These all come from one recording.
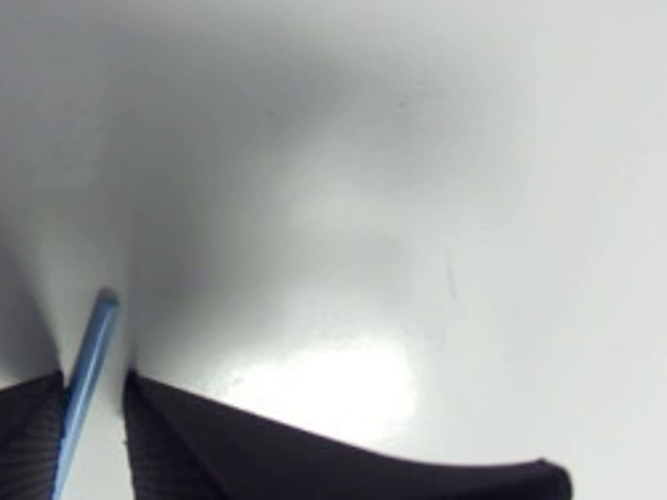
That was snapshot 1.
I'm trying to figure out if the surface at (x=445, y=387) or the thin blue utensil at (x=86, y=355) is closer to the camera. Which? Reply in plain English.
Comparing how far the surface at (x=445, y=387) and the thin blue utensil at (x=86, y=355) are from the camera, the nearer is the thin blue utensil at (x=86, y=355).
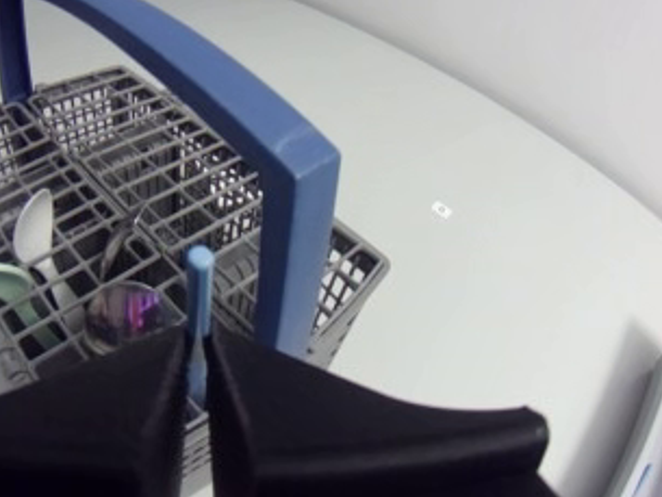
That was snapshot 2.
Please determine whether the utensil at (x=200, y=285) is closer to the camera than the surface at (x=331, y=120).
Yes
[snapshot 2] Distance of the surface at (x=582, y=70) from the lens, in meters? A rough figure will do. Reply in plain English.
Measured from the camera, the surface at (x=582, y=70) is 0.53 metres away.
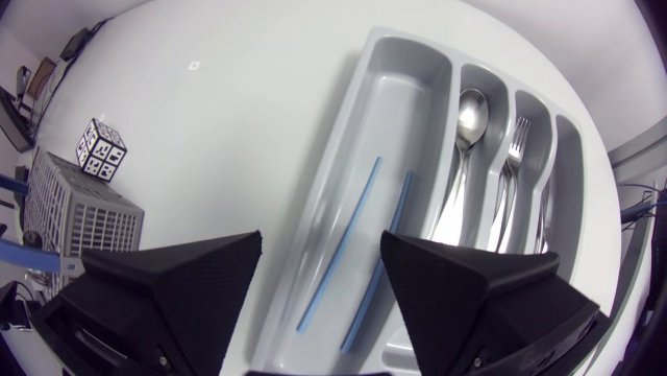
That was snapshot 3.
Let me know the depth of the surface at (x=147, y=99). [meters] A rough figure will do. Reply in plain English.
The z-distance from the camera to the surface at (x=147, y=99) is 0.28 metres.
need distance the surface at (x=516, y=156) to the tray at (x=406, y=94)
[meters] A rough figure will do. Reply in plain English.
Measured point to point, the surface at (x=516, y=156) and the tray at (x=406, y=94) are 0.14 metres apart.
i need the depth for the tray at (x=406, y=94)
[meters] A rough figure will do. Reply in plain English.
The tray at (x=406, y=94) is at a depth of 0.23 metres.
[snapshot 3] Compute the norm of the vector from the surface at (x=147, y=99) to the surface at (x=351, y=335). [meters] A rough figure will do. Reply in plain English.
From the surface at (x=147, y=99) to the surface at (x=351, y=335) it is 0.41 metres.
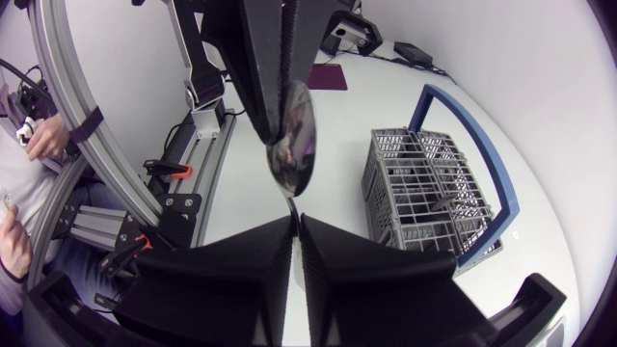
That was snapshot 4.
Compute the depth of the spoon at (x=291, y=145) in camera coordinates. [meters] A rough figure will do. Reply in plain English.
From the viewpoint of this photo, the spoon at (x=291, y=145) is 0.08 metres away.
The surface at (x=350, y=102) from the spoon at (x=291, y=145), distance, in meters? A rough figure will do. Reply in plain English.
The Euclidean distance from the surface at (x=350, y=102) to the spoon at (x=291, y=145) measures 0.57 metres.
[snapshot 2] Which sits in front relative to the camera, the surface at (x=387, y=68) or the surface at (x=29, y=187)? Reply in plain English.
Comparing the surface at (x=387, y=68) with the surface at (x=29, y=187), the nearer to the camera is the surface at (x=29, y=187).
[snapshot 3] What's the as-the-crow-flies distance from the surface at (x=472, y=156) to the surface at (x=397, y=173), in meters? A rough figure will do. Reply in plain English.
distance from the surface at (x=472, y=156) to the surface at (x=397, y=173) is roughly 0.09 metres
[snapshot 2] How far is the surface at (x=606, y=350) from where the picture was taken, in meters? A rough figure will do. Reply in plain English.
Measured from the camera, the surface at (x=606, y=350) is 0.37 metres away.
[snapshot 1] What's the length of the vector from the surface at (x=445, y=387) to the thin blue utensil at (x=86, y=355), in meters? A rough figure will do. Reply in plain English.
Straight-line distance, the surface at (x=445, y=387) to the thin blue utensil at (x=86, y=355): 0.07 metres.
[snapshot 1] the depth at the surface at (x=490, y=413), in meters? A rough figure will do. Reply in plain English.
In camera coordinates, the surface at (x=490, y=413) has a depth of 0.13 metres.
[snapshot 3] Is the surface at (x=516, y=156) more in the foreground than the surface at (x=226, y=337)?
No
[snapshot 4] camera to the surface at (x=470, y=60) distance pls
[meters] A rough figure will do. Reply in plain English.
The distance from the camera to the surface at (x=470, y=60) is 0.63 metres.
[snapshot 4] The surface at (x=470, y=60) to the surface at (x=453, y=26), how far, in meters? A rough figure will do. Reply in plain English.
The segment joining the surface at (x=470, y=60) and the surface at (x=453, y=26) has a length of 0.20 metres.
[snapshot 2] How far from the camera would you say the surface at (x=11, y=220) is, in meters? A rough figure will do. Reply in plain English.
The distance from the camera to the surface at (x=11, y=220) is 0.18 metres.
